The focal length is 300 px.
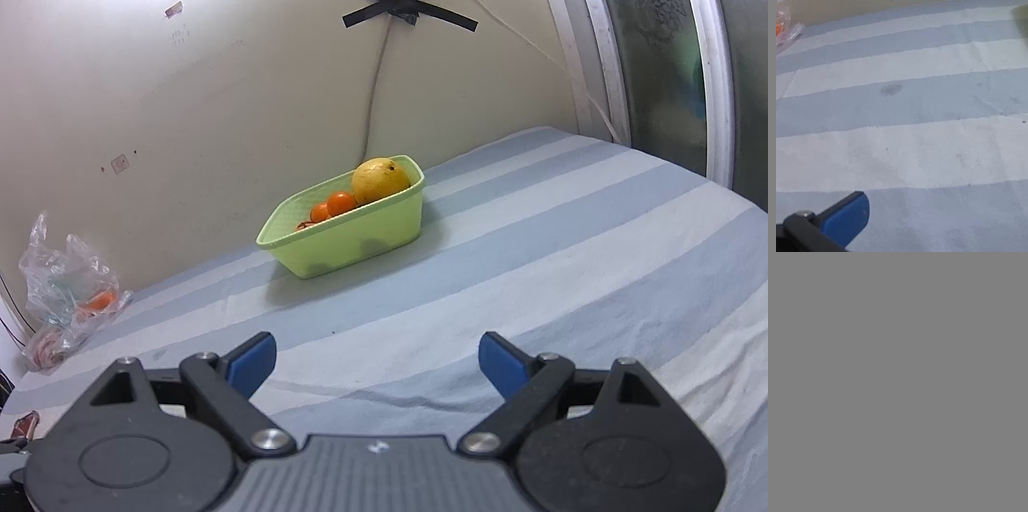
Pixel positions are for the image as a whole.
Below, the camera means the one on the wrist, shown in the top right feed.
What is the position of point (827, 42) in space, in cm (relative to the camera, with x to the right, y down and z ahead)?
(-11.1, -11.8, 42.0)

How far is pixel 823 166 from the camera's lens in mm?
229

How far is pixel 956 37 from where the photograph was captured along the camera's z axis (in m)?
0.334

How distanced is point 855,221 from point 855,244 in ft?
0.195

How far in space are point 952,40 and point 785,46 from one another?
0.918 ft

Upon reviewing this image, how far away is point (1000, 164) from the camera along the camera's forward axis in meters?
0.187

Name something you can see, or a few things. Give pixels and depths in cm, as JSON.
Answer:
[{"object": "bed", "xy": [961, 108], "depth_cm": 23.8}]

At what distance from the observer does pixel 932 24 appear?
38.5cm

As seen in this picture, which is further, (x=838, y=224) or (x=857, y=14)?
(x=857, y=14)

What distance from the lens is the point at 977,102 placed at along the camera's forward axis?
0.239m

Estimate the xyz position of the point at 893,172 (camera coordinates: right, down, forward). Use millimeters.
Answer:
(-6, 32, 207)

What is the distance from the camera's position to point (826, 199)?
20.4cm

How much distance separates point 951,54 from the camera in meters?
0.306

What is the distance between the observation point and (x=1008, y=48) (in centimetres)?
29.1

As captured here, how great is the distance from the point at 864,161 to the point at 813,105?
0.107 metres

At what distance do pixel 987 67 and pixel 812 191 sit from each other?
188 millimetres

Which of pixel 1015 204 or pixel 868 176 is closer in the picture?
pixel 1015 204

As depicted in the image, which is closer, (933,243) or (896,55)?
(933,243)
